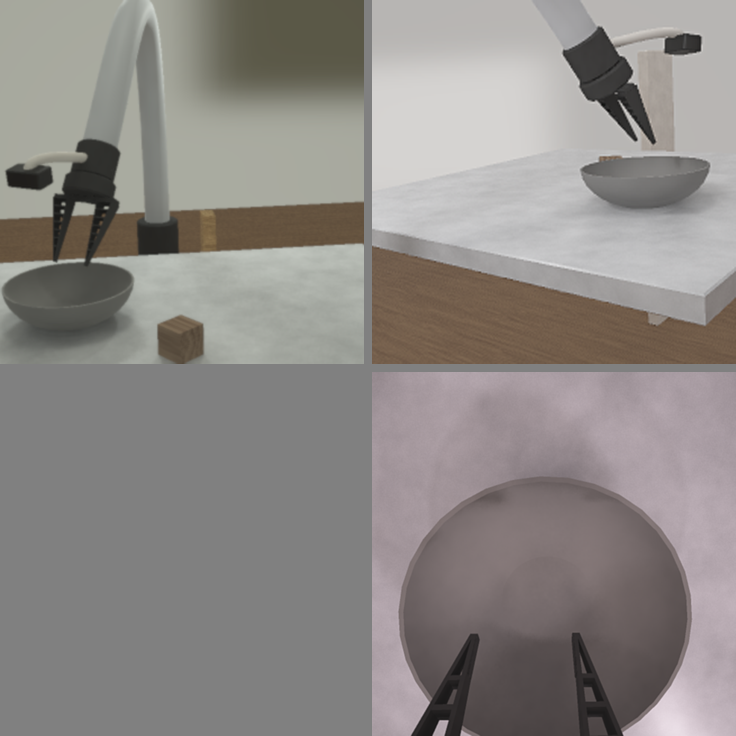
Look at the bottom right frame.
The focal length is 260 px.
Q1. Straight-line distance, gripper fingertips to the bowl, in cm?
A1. approx. 8.4 cm

